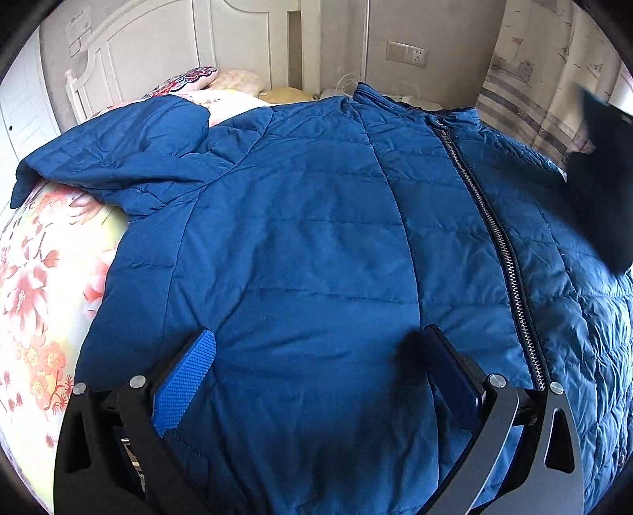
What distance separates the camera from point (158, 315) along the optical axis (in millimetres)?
106

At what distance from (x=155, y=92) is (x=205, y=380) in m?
0.957

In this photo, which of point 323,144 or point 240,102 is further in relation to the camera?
point 240,102

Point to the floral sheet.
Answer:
(36,285)

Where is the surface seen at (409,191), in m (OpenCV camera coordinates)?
(0.065, -0.051, 0.156)

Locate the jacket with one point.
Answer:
(309,238)

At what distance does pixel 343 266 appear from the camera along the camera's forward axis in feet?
0.400

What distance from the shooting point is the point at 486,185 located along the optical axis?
16.4cm

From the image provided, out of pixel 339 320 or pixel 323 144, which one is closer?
pixel 339 320

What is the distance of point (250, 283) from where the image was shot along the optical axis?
11.8 centimetres

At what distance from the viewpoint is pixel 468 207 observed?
0.488 ft

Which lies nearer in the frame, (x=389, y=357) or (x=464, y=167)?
(x=389, y=357)

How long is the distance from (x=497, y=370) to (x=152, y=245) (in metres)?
0.207

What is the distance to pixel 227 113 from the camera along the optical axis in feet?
0.878

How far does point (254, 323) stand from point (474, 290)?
11.4cm

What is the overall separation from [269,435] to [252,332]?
0.046m

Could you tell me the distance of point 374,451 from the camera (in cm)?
7.4

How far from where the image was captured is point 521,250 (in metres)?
0.117

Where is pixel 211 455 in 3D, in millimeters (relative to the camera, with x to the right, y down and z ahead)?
(-44, 79, 71)
